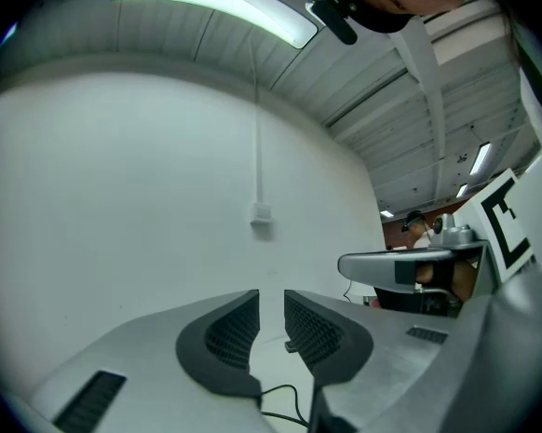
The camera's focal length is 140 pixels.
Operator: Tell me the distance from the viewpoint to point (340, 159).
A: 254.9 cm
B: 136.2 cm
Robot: B
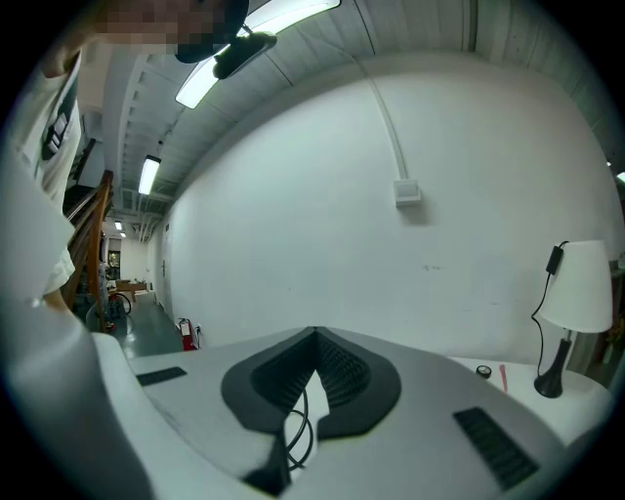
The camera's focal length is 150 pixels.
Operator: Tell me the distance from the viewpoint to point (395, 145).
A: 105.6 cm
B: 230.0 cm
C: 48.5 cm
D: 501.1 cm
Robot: C
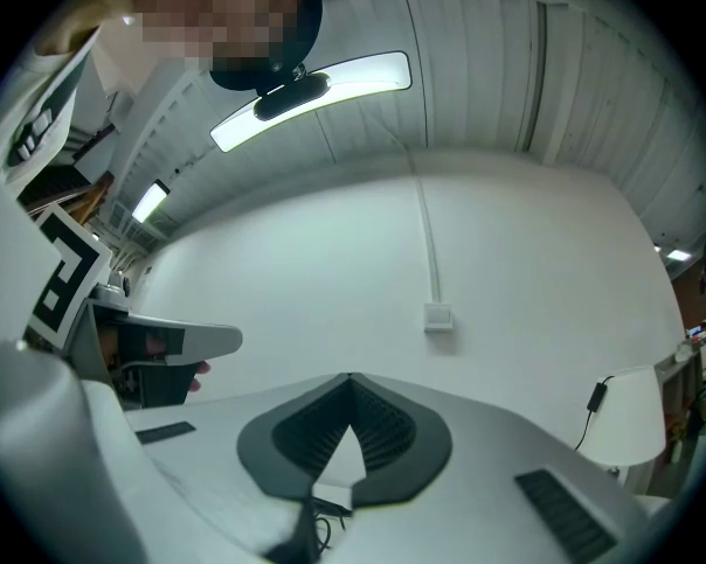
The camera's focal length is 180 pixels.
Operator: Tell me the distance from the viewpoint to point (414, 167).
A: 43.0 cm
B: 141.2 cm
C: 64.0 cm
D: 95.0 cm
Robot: D
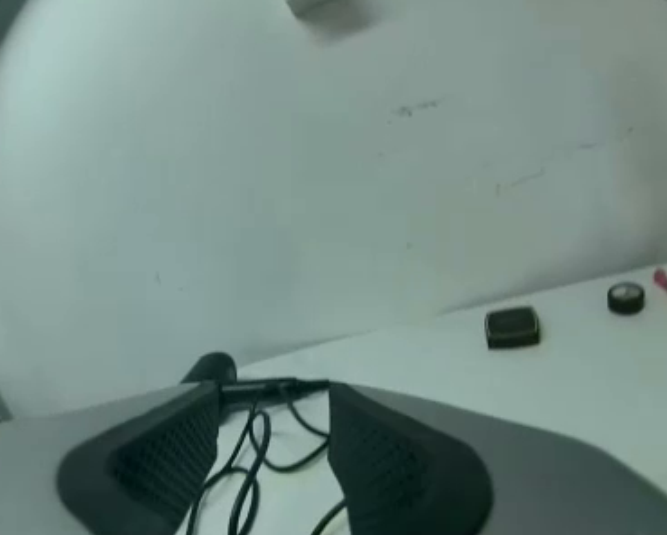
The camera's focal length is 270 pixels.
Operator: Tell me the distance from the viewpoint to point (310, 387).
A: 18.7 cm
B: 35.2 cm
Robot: B
